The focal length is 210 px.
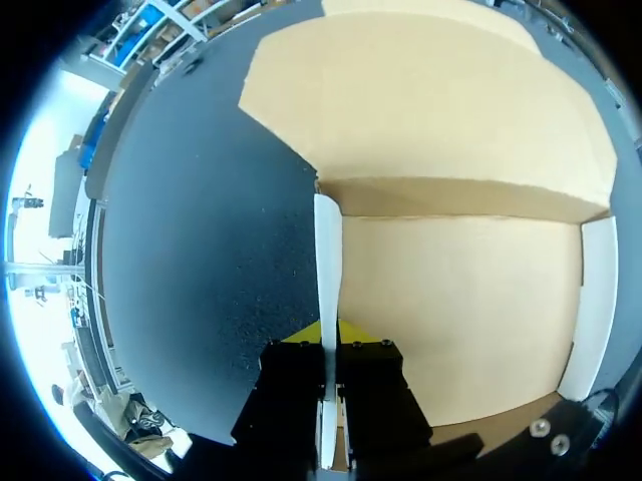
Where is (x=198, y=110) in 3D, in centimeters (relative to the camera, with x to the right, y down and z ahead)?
(-16.2, -16.8, 17.9)

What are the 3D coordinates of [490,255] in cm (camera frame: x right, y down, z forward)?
(9.6, 0.4, 10.1)

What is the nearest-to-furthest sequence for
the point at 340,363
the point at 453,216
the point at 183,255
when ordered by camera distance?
the point at 340,363 < the point at 453,216 < the point at 183,255

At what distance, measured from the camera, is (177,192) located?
16.9 centimetres

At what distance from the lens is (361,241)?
110 millimetres

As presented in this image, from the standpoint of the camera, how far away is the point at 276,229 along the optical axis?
132 mm

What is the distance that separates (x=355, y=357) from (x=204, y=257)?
140 millimetres

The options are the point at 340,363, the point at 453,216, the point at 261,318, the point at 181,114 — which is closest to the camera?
the point at 340,363

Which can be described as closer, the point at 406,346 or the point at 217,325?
the point at 406,346

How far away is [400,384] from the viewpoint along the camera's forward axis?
0.061 metres

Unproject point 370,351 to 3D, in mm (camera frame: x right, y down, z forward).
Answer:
(16, 41, 76)

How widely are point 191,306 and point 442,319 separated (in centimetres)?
19.3

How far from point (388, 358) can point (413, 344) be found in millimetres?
46

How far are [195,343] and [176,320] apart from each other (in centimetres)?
3.4

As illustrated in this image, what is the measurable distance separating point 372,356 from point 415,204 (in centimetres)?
7.1

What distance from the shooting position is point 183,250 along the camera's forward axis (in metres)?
0.158

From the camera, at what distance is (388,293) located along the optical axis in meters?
0.108

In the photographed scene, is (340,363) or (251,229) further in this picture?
(251,229)

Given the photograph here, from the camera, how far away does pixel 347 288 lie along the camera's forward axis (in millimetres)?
109

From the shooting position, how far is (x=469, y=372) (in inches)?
3.89

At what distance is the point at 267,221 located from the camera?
13.4cm

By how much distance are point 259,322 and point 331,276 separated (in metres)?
0.073

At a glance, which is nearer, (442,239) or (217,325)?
(442,239)
